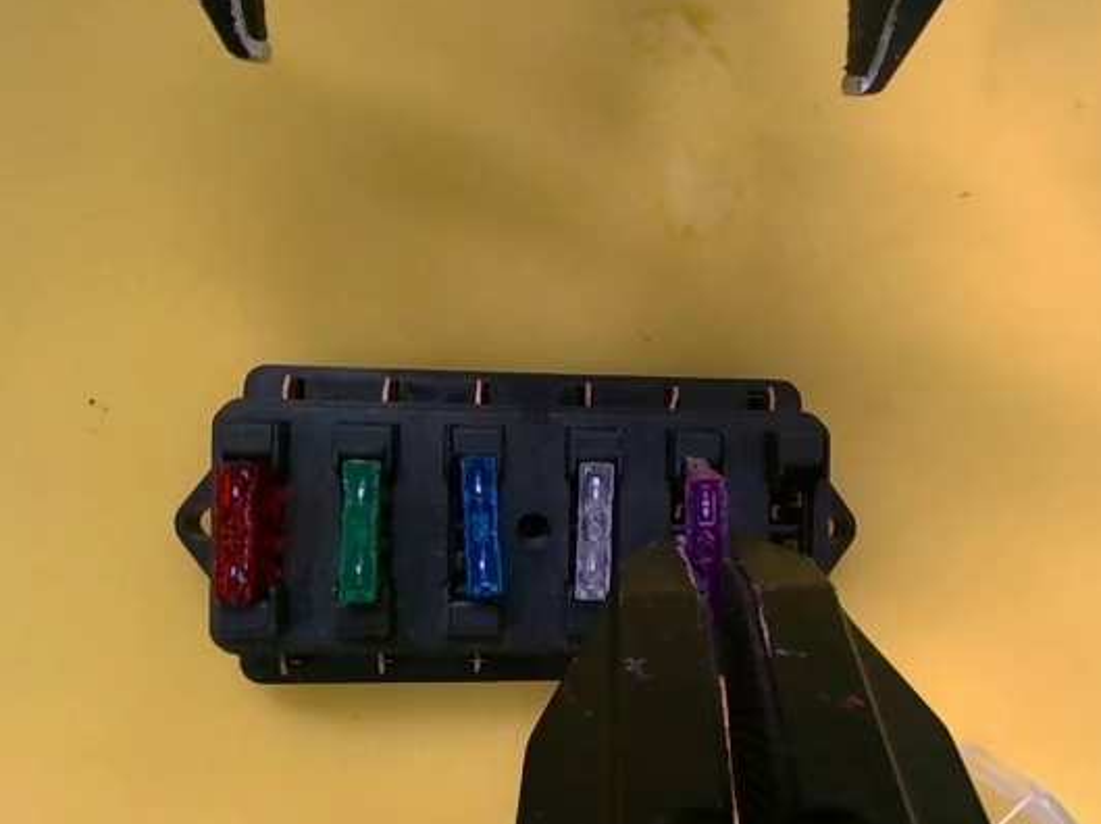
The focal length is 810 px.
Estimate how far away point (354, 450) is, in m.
0.12
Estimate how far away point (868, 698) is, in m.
0.07
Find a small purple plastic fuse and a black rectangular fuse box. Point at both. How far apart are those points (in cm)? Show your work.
Small purple plastic fuse: pixel (706, 490), depth: about 10.6 cm
Black rectangular fuse box: pixel (383, 521), depth: about 11.6 cm
Gap across the image: about 4.6 cm
Depth gap = 11.6 - 10.6 = 1.0 cm
Total distance = sqrt(gap across the image^2 + depth gap^2) = sqrt(4.6^2 + 1.0^2) = 4.7 cm
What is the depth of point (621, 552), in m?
0.12
